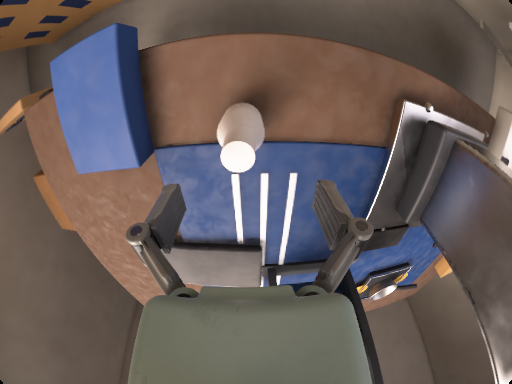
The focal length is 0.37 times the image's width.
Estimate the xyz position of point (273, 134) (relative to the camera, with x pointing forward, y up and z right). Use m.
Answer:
(0.292, 0.091, 0.028)

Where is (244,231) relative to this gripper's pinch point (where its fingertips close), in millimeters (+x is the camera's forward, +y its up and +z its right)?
(271, -83, -19)

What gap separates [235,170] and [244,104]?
12.4cm

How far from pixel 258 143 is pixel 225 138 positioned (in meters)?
0.047

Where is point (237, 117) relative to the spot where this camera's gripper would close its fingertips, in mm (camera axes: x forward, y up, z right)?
(68, 86, -15)

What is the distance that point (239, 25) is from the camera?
0.685m

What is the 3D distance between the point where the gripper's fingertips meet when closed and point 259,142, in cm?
10.5

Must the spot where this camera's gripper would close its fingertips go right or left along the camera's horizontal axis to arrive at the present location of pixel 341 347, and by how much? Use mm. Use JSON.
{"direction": "right", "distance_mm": 29}

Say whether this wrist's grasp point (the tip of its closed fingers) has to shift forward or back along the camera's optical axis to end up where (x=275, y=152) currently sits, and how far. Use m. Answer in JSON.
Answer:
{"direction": "forward", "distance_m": 0.166}

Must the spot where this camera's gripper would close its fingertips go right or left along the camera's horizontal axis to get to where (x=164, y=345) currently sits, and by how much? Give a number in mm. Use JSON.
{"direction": "left", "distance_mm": 20}

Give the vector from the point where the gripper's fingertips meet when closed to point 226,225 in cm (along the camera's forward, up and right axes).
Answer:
(25.8, -6.8, -5.7)

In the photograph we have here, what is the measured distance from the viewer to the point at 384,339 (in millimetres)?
1702

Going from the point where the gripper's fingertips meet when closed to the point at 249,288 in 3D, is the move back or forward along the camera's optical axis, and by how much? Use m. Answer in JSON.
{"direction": "back", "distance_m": 0.077}

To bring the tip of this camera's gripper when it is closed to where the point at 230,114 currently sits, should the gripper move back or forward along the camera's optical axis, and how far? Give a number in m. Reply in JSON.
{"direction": "forward", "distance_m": 0.075}

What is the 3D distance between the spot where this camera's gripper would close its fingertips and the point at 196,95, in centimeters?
20.2

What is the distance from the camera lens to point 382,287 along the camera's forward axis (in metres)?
0.566

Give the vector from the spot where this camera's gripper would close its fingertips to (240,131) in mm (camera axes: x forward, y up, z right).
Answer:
(48, 62, -10)

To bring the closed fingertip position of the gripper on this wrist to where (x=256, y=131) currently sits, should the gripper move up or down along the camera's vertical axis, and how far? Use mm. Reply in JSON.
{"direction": "up", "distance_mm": 70}

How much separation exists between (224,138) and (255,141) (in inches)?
1.30

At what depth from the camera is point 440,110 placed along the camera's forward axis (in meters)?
0.247
